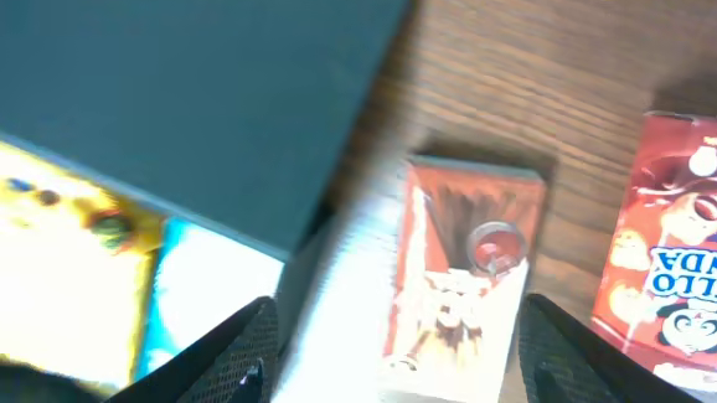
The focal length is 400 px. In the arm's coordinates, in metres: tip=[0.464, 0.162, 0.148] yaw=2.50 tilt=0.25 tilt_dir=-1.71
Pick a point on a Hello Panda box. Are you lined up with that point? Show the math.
Hello Panda box: pixel (689, 248)
Spot straight below the gripper: (424, 189)
Error right in the image ≈ 0.131 m
Error up in the image ≈ -0.020 m
Image right, in the arm's axes = (cos(yaw), sin(yaw)) = (cos(2.50), sin(2.50)) = (-0.801, 0.598)
Image up, in the arm's axes = (-sin(yaw), cos(yaw)) = (-0.598, -0.801)
Move = error right × image right + error up × image up = 0.131 × (-0.801, 0.598) + (-0.020) × (-0.598, -0.801) = (-0.093, 0.094) m
Target = tip + move = (0.464, 0.162) + (-0.093, 0.094) = (0.371, 0.256) m
Distance to move = √((-0.093)² + 0.094²) = 0.132 m
Lined up (within 0.02 m)? 0.132 ≥ 0.02, so no
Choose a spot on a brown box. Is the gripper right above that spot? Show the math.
Brown box: pixel (465, 268)
Spot straight below the gripper: (424, 189)
Error right in the image ≈ 0.026 m
Error up in the image ≈ -0.044 m
Image right, in the arm's axes = (cos(yaw), sin(yaw)) = (cos(2.50), sin(2.50)) = (-0.801, 0.598)
Image up, in the arm's axes = (-sin(yaw), cos(yaw)) = (-0.598, -0.801)
Move = error right × image right + error up × image up = 0.026 × (-0.801, 0.598) + (-0.044) × (-0.598, -0.801) = (0.005, 0.051) m
Target = tip + move = (0.464, 0.162) + (0.005, 0.051) = (0.469, 0.213) m
Distance to move = √(0.005² + 0.051²) = 0.051 m
Lined up (within 0.02 m)? 0.051 ≥ 0.02, so no
